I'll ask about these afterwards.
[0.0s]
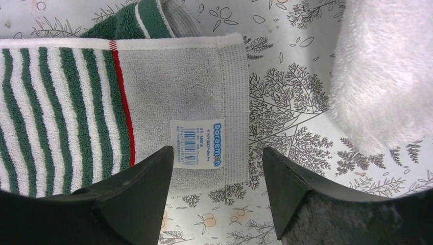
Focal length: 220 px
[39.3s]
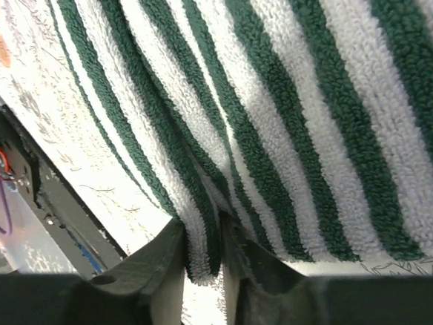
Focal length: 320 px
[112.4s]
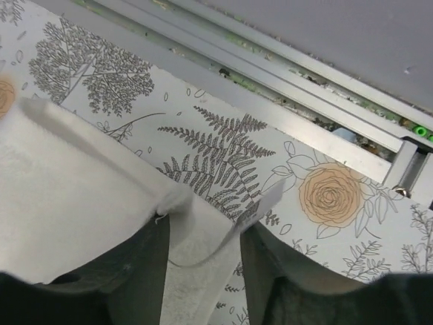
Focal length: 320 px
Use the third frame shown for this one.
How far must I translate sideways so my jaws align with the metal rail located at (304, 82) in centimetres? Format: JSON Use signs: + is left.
{"left_cm": -7.4}

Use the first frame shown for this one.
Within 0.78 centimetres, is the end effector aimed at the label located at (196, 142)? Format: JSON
{"answer": false}

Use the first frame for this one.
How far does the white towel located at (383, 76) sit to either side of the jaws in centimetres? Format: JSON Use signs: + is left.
{"left_cm": -8.1}

